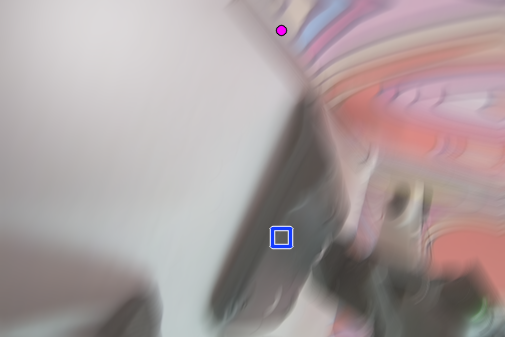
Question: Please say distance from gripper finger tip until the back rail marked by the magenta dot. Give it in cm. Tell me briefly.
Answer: 14.6 centimetres from the fingertips.

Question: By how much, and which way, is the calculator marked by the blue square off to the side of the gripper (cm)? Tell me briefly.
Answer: Roughly 0.7 centimetres left for the calculator marked by the blue square.

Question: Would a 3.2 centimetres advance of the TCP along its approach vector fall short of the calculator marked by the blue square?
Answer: Yes

